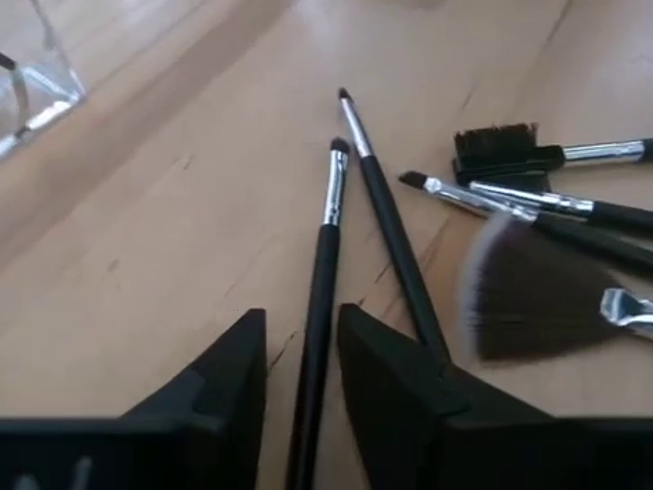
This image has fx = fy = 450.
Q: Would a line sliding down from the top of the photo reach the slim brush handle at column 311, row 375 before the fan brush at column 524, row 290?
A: No
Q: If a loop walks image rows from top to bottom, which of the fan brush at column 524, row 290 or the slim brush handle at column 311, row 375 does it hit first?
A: The fan brush
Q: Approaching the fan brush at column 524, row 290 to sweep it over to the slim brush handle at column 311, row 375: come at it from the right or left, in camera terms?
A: Right
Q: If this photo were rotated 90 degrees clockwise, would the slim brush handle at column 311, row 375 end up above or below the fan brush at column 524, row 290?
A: Above
